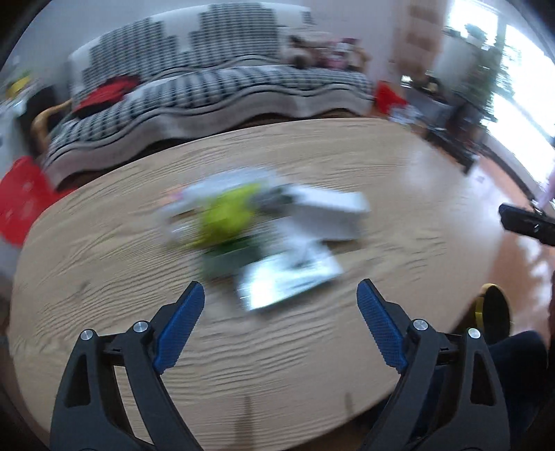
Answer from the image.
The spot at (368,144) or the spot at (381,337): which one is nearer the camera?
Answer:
the spot at (381,337)
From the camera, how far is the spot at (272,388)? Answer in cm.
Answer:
16.2 cm
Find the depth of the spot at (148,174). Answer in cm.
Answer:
34.9 cm
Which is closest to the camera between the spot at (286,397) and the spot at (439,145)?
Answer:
the spot at (286,397)
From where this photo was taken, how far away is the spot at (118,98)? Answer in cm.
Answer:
59.2 cm
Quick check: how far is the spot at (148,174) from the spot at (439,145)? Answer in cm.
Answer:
160.1 cm
